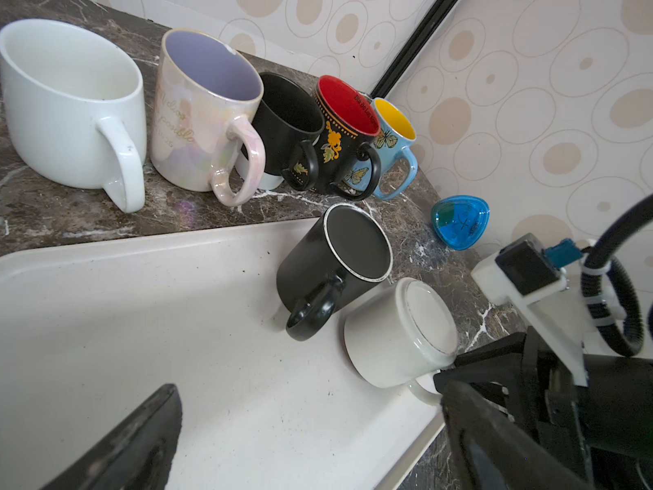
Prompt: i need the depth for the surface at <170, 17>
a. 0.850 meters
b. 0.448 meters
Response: b

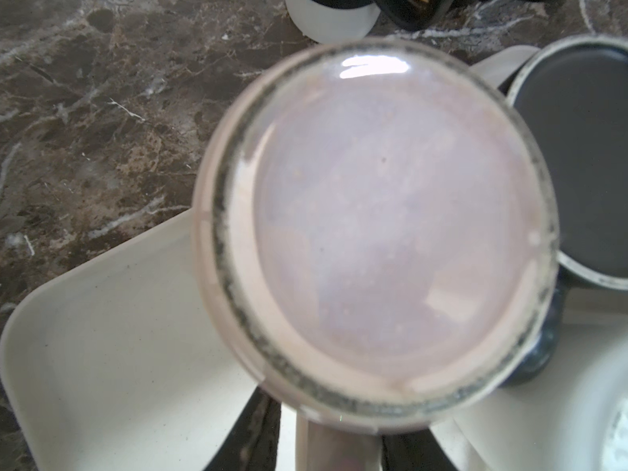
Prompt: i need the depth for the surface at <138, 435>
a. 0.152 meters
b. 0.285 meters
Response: a

